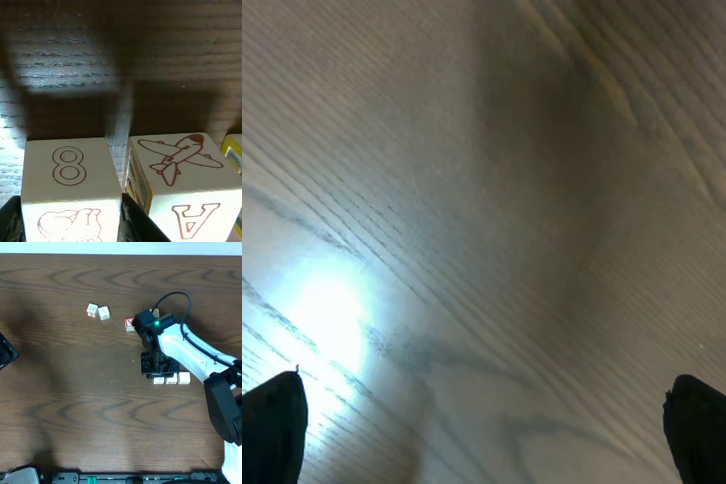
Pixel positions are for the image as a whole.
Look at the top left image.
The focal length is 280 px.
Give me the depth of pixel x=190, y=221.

I'd estimate 9.5 centimetres.

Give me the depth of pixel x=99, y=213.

I'd estimate 8.4 centimetres.

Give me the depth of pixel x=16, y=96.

I'd estimate 9.0 centimetres.

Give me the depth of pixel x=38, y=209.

I'd estimate 7.8 centimetres.

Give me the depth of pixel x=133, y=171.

I'd estimate 10.5 centimetres.

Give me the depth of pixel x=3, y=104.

I'd estimate 9.0 centimetres.

